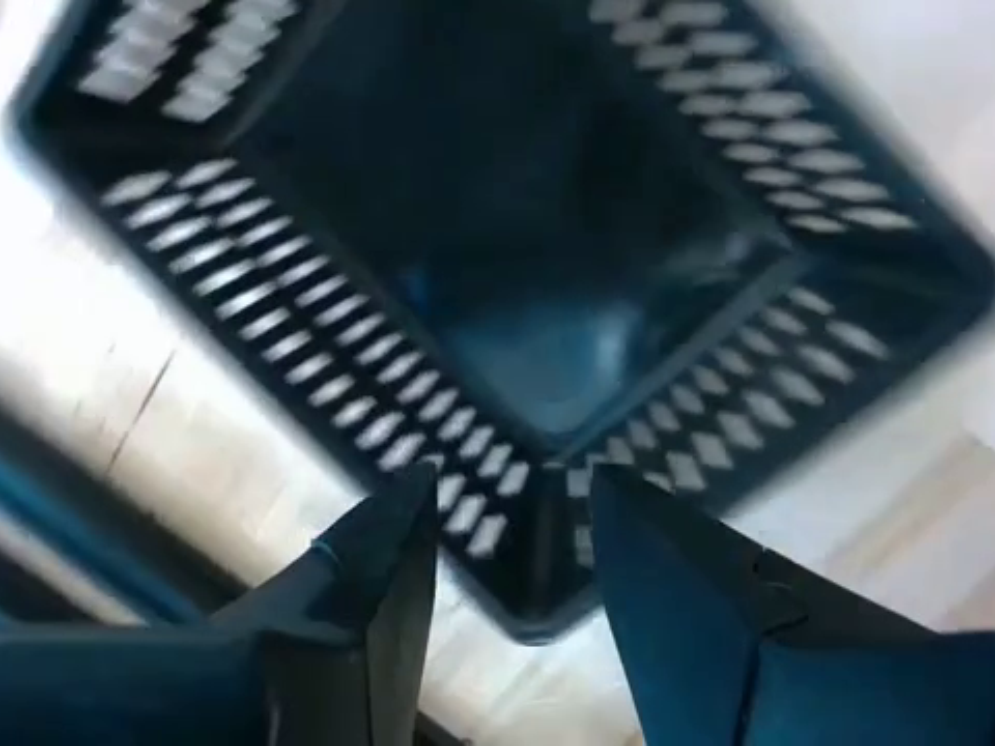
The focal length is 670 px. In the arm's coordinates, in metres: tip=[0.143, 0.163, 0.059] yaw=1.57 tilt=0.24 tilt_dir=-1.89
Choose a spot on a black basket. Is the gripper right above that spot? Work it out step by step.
Black basket: at (523, 231)
Where the gripper would land: (567, 377)
Gap right in the picture ≈ -0.012 m
Gap up in the picture ≈ 0.038 m
Picture right, in the arm's axes = (cos(yaw), sin(yaw)) = (cos(1.57), sin(1.57)) = (0.001, 1.000)
Picture up, in the arm's axes = (-sin(yaw), cos(yaw)) = (-1.000, 0.001)
Move = gap right * picture right + gap up * picture up = -0.012 * (0.001, 1.000) + 0.038 * (-1.000, 0.001) = (-0.038, -0.012) m
Goal = tip + move = (0.143, 0.163) + (-0.038, -0.012) = (0.105, 0.151) m
Length of the move = sqrt((-0.038)^2 + (-0.012)^2) = 0.040 m
Lined up (within 0.02 m)? 0.040 >= 0.02, so no
